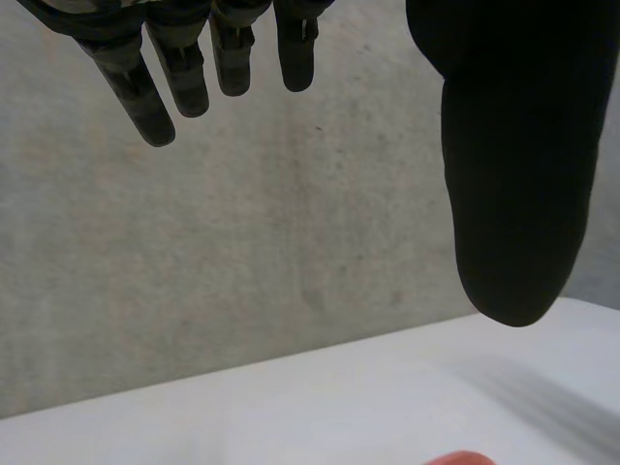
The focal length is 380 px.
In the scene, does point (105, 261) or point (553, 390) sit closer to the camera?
point (553, 390)

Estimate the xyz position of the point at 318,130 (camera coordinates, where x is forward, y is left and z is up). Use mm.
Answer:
(714, -14, 198)

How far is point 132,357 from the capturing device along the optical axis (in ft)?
2.154

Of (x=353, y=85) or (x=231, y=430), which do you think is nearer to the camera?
(x=231, y=430)

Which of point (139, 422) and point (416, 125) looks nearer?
point (139, 422)

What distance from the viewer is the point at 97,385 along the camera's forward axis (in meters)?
0.644

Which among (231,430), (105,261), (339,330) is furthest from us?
(339,330)

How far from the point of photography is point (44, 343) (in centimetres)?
61.6

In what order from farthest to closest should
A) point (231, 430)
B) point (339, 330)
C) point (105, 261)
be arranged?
point (339, 330)
point (105, 261)
point (231, 430)

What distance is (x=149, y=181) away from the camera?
0.638 m

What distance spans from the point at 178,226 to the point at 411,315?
0.503 meters

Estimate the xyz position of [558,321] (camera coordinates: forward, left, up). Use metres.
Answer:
(0.755, -0.495, -0.171)

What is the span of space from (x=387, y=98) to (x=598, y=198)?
0.615 meters

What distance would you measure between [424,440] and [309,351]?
12.78 inches

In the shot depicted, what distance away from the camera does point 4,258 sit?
58.9 cm

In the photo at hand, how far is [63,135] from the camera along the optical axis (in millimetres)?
596

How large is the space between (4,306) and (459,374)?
0.728 metres

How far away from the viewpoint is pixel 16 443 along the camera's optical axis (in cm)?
53.9

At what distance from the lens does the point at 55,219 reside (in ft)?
1.980

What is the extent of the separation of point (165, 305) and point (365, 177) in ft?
1.450

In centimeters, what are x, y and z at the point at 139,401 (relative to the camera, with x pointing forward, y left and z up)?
(61.7, 28.1, -27.1)

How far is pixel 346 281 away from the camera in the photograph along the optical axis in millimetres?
759

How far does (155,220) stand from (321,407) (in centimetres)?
40.4
